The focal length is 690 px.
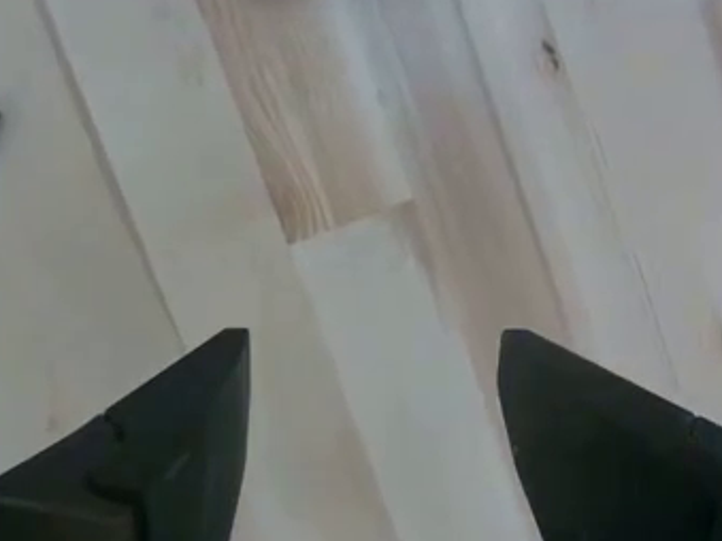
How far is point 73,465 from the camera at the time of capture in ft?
0.20

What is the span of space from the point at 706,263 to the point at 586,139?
0.200 ft

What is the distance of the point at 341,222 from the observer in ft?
0.74

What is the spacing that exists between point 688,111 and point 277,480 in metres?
0.19

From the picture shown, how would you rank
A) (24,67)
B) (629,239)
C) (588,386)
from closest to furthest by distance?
(588,386), (24,67), (629,239)

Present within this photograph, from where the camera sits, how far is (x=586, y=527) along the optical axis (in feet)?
0.27

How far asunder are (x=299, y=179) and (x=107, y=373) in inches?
3.52

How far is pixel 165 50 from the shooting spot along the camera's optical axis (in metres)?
0.21

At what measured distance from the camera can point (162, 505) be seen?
0.07 m

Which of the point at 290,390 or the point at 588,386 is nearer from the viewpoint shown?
the point at 588,386

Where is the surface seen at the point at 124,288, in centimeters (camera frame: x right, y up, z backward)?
(-7.7, -0.6, -22.0)

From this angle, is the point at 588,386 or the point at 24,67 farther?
the point at 24,67

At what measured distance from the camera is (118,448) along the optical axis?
0.07 metres

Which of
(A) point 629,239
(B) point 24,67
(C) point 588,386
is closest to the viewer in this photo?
(C) point 588,386

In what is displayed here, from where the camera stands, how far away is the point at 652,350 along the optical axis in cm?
24.9

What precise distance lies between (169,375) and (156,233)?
0.464ft

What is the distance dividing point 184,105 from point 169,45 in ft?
0.06

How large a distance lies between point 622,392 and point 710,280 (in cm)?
18.6

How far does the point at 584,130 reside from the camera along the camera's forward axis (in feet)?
0.76

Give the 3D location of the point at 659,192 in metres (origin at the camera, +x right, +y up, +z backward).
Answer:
(0.100, 0.027, -0.240)

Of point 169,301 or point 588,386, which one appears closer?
point 588,386

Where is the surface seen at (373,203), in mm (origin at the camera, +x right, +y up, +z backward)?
(4, 22, -227)

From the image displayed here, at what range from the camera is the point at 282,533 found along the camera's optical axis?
9.47 inches
